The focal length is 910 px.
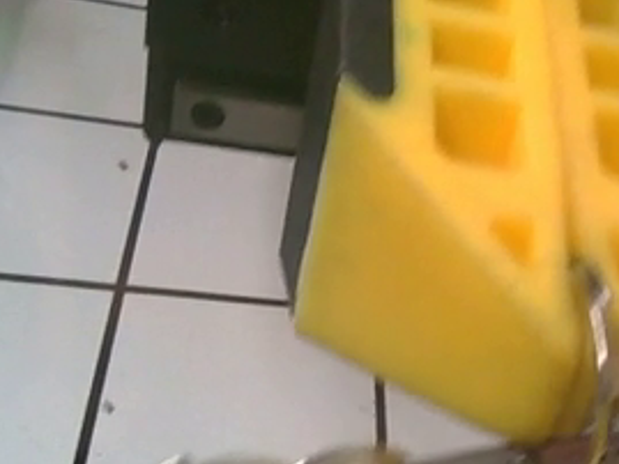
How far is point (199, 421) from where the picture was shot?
0.33 metres

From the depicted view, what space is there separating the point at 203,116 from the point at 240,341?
0.652 feet

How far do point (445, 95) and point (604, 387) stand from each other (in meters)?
0.04

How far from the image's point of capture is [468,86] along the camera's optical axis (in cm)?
10.0

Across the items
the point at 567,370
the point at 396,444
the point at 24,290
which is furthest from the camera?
the point at 24,290

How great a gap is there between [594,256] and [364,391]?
26.3 centimetres

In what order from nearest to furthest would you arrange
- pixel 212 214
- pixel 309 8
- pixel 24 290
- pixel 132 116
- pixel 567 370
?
pixel 567 370 → pixel 309 8 → pixel 24 290 → pixel 212 214 → pixel 132 116

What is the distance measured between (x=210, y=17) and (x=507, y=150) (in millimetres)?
67

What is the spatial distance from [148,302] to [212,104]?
209mm

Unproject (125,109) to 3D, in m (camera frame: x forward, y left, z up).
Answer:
(0.445, 0.084, 0.058)

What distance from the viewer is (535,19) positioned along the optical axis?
0.353ft

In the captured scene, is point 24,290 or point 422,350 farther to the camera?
point 24,290

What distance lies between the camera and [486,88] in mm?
100

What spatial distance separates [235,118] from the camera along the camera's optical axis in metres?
0.17

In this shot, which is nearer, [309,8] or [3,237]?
[309,8]

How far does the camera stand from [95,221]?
0.39 metres

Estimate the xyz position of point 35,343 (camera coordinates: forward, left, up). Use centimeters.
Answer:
(34.4, 9.5, -3.9)

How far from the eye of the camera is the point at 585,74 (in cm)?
10.5

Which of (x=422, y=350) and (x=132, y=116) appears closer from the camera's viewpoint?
(x=422, y=350)

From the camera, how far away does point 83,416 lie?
325 millimetres

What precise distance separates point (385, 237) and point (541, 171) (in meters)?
0.02

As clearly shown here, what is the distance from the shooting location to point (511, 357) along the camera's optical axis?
0.09 meters

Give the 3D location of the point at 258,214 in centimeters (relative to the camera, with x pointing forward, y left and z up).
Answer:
(40.7, 2.1, 0.8)
